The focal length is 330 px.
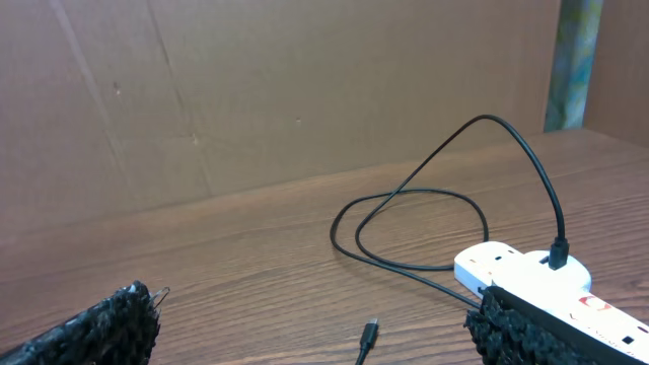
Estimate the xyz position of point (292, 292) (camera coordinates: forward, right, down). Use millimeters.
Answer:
(365, -32, 123)

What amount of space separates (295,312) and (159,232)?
0.325 metres

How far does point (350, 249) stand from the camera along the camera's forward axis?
0.414m

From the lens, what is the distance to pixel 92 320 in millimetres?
68

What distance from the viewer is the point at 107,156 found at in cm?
59.8

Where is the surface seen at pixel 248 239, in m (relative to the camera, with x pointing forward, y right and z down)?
(0.478, -0.106, 0.085)

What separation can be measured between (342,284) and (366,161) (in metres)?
0.325

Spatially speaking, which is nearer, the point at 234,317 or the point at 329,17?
the point at 234,317

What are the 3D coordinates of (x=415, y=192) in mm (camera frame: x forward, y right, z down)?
(516, 147, 17)

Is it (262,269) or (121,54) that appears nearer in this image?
(262,269)

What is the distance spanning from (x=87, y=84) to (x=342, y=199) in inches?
18.49

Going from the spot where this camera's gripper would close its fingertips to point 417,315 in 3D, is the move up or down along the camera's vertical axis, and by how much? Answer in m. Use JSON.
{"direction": "down", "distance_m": 0.092}

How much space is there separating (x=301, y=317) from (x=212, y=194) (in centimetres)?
38.5

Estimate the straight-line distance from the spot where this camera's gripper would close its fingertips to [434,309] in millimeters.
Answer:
256

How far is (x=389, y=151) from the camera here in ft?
2.092

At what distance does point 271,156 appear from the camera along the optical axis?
62.3cm

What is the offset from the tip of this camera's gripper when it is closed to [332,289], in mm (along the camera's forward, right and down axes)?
(264, 12, 83)

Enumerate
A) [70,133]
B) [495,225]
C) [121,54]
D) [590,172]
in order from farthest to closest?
[70,133] > [121,54] > [590,172] > [495,225]

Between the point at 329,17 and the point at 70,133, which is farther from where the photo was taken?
the point at 70,133

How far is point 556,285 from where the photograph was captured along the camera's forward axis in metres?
0.242

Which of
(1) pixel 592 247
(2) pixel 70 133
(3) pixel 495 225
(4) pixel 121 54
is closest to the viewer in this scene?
(1) pixel 592 247

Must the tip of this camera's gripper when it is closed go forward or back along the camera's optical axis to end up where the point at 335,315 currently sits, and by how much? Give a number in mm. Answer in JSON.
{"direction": "forward", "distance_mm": 230}

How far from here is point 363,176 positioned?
598 millimetres

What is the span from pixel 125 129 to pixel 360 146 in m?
0.428

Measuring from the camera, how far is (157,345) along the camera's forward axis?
0.330m

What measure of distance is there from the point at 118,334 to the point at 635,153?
2.259ft

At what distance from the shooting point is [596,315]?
244 mm
